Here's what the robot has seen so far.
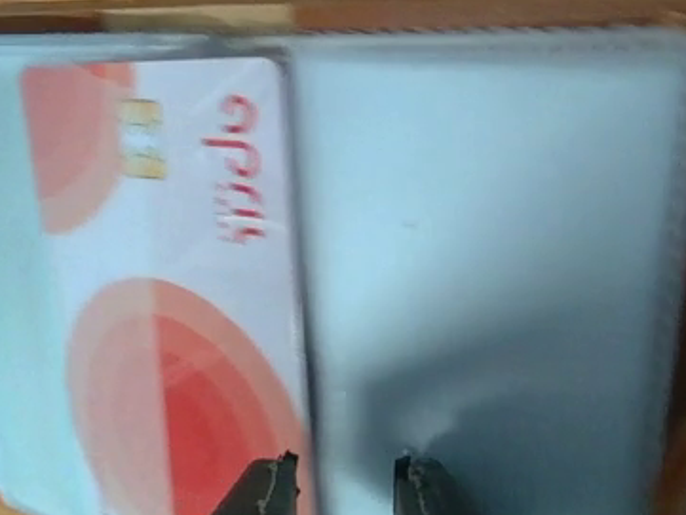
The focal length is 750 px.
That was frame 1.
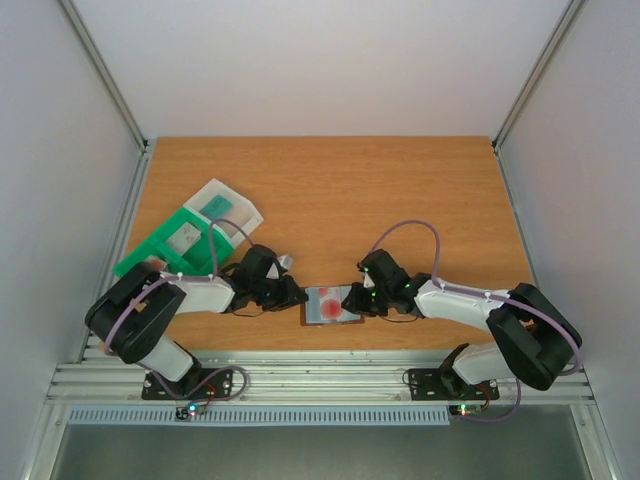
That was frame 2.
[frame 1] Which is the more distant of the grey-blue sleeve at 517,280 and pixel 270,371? Pixel 270,371.
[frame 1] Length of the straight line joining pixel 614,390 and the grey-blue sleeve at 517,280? Approximately 15 millimeters.
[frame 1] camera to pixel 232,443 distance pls Approximately 111 millimeters.
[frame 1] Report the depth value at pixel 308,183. Approximately 92 millimeters.
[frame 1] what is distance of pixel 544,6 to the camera Approximately 81 millimeters.
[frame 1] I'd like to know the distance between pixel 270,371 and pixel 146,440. Approximately 32 millimeters.
